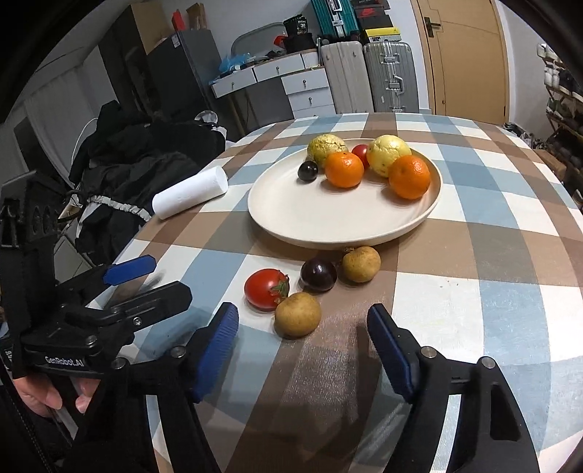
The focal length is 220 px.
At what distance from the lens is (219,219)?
27.4 centimetres

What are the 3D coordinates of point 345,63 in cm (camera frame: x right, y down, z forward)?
(34.2, -149.0, 127.9)

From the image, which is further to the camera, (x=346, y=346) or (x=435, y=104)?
(x=435, y=104)

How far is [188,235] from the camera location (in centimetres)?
26.8

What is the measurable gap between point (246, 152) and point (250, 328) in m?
0.403

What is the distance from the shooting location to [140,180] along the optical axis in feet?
1.759

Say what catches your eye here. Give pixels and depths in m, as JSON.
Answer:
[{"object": "small red fruit", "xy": [360, 154], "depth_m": 0.241}, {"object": "plate", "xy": [291, 218], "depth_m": 0.224}, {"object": "worktop", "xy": [473, 291], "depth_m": 0.126}]

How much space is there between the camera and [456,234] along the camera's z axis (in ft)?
0.537

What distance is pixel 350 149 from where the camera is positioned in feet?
0.925

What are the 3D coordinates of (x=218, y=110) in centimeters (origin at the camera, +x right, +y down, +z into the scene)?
(-86.3, -146.2, 186.5)

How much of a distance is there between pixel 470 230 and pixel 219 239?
0.855 feet

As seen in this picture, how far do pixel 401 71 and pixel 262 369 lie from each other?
6.570 ft

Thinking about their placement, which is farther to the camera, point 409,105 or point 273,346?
point 409,105

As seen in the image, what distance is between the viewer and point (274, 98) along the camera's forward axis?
2085 mm

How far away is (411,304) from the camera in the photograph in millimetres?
137

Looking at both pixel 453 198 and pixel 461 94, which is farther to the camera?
pixel 461 94

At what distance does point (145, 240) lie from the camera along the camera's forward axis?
301 millimetres

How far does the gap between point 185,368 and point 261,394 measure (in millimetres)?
73
